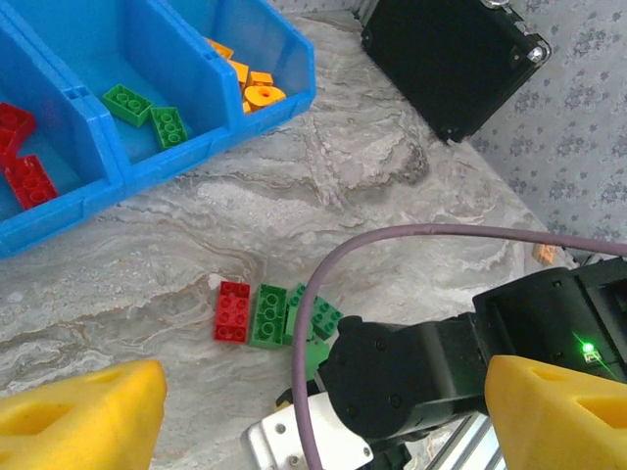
How much more must the gripper move forward for its fingers to be level with the red lego @ (x=233, y=298)? Report lengths in inches. No need to be exact. Number only.
Answer: 10
Side offset from my fingertips to the red lego @ (x=233, y=298)? Report lengths in inches. No need to be exact. Number only. Use signs: + is right.
Answer: -4
